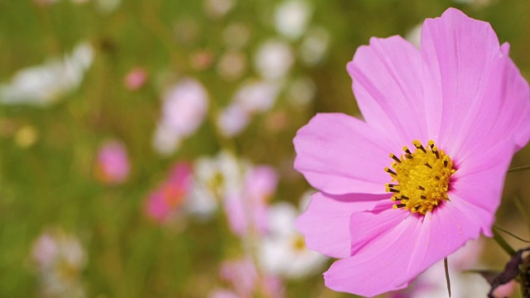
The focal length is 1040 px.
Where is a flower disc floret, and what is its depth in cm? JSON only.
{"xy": [420, 178], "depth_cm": 26.5}
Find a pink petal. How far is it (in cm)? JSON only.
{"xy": [399, 247], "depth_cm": 24.9}
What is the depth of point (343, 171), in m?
0.268
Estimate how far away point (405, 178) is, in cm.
26.9
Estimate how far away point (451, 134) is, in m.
0.257
